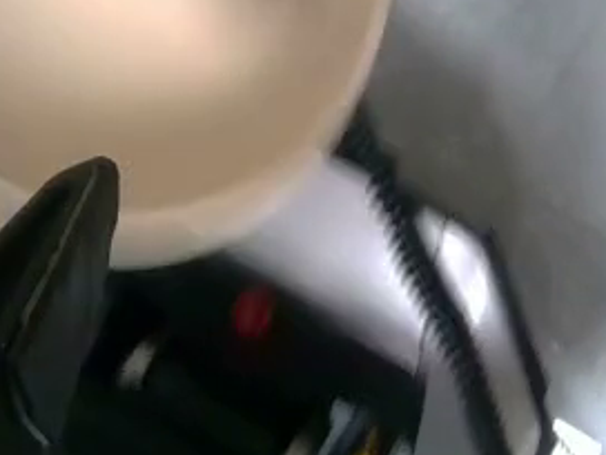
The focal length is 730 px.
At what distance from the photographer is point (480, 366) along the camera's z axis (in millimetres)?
507

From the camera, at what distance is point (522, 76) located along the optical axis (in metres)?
0.71

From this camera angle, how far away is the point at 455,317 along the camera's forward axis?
1.668 feet

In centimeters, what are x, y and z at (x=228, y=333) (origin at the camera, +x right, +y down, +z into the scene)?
(-6.0, 8.4, 59.3)

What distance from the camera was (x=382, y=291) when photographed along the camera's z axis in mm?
531

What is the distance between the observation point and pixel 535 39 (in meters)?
0.70

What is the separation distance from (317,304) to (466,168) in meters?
0.27

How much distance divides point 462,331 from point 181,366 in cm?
23.7

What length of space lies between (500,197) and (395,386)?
0.913 ft

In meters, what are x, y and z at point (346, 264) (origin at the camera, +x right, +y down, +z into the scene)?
(0.032, 0.027, 0.538)

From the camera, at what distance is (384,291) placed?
1.737 ft

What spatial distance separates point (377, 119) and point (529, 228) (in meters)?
0.19

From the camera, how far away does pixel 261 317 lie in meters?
0.57

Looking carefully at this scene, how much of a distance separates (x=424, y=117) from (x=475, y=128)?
5.4 centimetres

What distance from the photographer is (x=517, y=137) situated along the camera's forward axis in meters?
0.73

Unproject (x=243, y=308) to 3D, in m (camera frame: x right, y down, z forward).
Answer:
(-0.046, 0.063, 0.575)

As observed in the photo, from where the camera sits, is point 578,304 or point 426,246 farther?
point 578,304

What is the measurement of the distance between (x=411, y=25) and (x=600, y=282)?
12.91 inches

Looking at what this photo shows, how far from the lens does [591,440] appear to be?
76.9 centimetres
